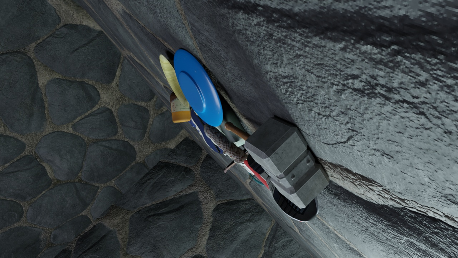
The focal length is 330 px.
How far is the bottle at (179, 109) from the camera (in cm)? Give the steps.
Edges: (172, 92), (176, 122)
Real span ≈ 11.6 cm
Span in the image = √((176 - 172)² + (122 - 92)²) = 30 px
Distance from the camera = focal length · real span / span in the image = 330 · 11.6 / 30 = 127.6 cm
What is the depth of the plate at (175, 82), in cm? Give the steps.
Edges: (162, 54), (184, 106)
Real span ≈ 18.0 cm
Span in the image = √((184 - 162)² + (106 - 54)²) = 56 px
Distance from the camera = focal length · real span / span in the image = 330 · 18.0 / 56 = 106.1 cm
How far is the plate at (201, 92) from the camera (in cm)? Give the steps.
Edges: (177, 49), (218, 126)
Real span ≈ 22.9 cm
Span in the image = √((218 - 177)² + (126 - 49)²) = 87 px
Distance from the camera = focal length · real span / span in the image = 330 · 22.9 / 87 = 86.9 cm
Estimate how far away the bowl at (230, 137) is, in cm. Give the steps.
Edges: (216, 126), (243, 144)
Real span ≈ 10.9 cm
Span in the image = √((243 - 216)² + (144 - 126)²) = 32 px
Distance from the camera = focal length · real span / span in the image = 330 · 10.9 / 32 = 112.4 cm
